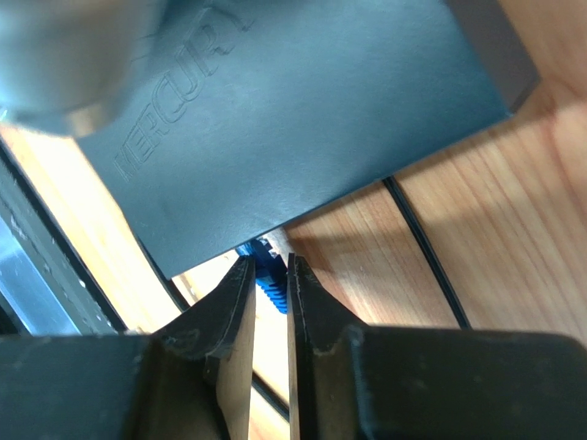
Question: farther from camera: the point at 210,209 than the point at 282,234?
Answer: No.

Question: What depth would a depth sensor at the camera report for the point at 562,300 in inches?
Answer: 4.0

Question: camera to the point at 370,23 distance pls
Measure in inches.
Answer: 2.8

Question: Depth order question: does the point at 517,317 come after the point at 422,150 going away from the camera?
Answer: Yes.

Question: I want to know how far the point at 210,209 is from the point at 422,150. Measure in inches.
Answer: 3.0

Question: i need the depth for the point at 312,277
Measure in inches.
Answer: 4.7

